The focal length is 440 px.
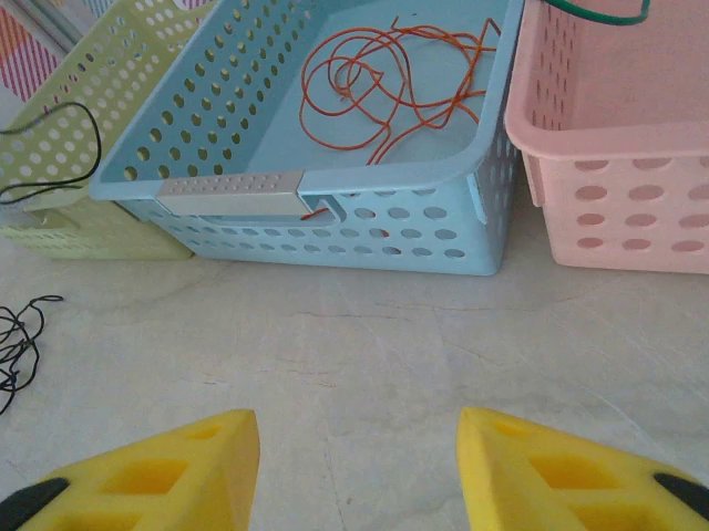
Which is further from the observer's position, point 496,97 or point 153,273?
point 153,273

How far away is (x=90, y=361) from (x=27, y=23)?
0.597 m

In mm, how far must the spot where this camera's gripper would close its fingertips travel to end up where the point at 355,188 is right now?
80

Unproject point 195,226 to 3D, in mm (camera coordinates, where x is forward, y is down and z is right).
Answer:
(237, -22, -84)

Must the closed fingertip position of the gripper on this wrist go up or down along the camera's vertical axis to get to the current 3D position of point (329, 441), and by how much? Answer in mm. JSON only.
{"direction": "down", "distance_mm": 41}

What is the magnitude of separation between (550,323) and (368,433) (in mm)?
88

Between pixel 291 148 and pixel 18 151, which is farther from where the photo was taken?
pixel 18 151

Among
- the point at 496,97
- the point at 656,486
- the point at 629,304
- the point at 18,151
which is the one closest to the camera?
the point at 656,486

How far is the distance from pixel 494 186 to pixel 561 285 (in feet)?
0.182

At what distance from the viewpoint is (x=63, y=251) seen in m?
0.346

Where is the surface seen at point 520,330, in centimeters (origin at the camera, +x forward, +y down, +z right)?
(18.0, 2.6, 7.1)

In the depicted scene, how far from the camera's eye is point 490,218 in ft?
0.535

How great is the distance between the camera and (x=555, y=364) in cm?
16.7

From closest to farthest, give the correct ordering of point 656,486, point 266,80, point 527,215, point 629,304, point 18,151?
point 656,486
point 629,304
point 527,215
point 266,80
point 18,151

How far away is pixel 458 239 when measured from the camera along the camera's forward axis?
6.79 inches

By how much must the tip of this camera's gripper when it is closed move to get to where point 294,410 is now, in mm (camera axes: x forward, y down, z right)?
(112, 33, -27)

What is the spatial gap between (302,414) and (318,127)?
0.201 metres

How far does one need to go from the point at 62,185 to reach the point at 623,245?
0.442 meters

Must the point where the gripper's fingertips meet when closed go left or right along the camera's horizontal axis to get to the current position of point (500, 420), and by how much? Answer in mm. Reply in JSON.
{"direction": "right", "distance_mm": 27}

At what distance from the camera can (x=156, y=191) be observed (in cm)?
19.4

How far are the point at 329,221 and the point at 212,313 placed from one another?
0.119 meters

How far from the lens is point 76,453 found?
247mm

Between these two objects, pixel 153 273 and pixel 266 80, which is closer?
pixel 153 273

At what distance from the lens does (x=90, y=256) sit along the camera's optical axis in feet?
1.118

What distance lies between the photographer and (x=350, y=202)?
0.169 meters

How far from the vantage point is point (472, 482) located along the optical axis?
8.3 cm

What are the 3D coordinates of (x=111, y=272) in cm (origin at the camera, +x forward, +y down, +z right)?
(33.4, 0.4, -18.4)
